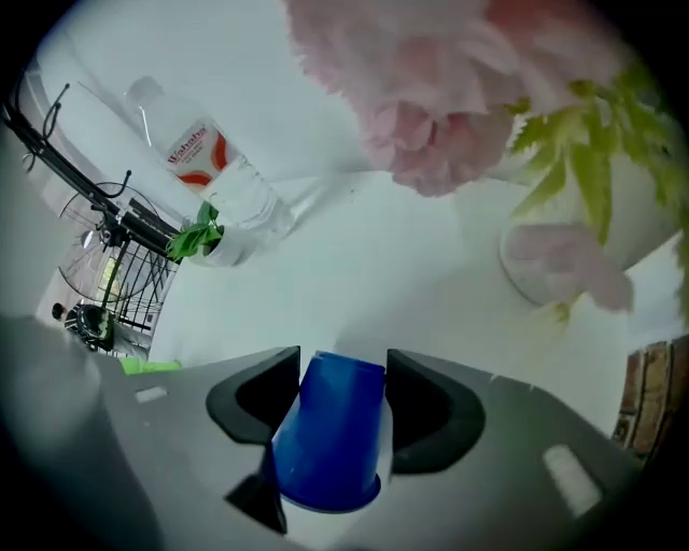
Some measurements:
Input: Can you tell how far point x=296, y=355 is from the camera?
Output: 0.084 metres
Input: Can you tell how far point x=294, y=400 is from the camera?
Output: 0.079 metres
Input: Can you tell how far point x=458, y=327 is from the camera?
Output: 0.102 metres
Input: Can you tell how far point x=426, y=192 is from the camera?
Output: 0.157 metres
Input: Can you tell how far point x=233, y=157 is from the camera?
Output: 0.112 metres
